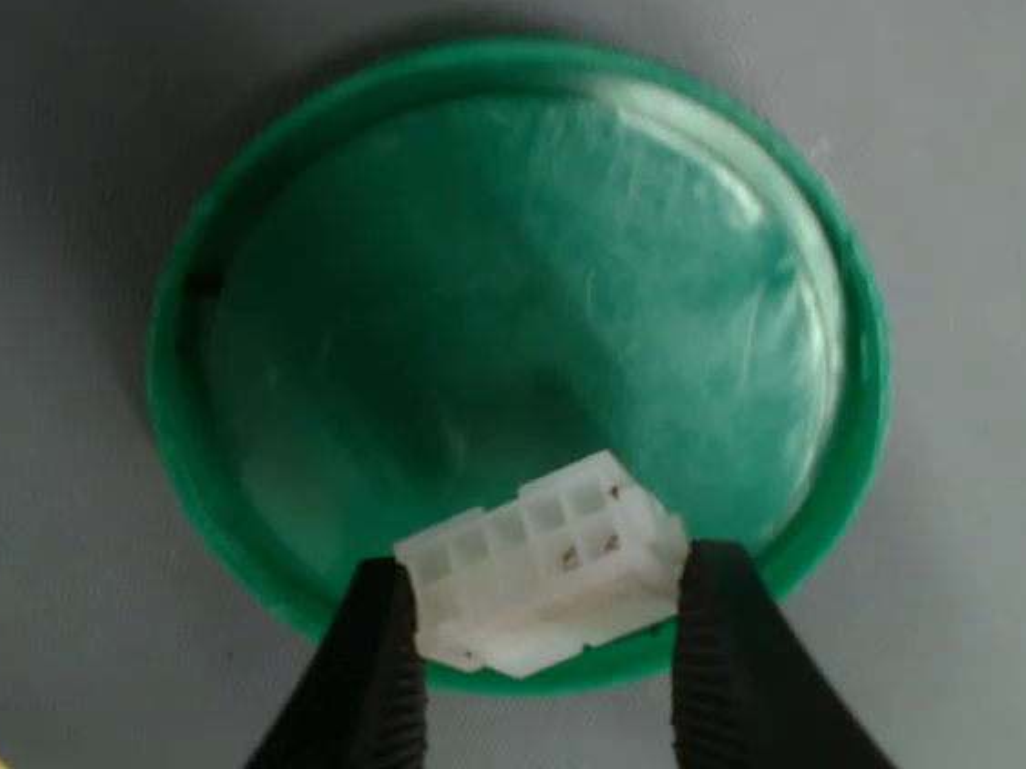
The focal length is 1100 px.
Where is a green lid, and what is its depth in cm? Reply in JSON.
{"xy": [502, 259], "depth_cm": 12.5}
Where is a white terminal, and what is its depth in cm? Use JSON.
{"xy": [529, 582], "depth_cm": 11.5}
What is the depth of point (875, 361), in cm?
13.1
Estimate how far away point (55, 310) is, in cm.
13.3
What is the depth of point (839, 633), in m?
0.15
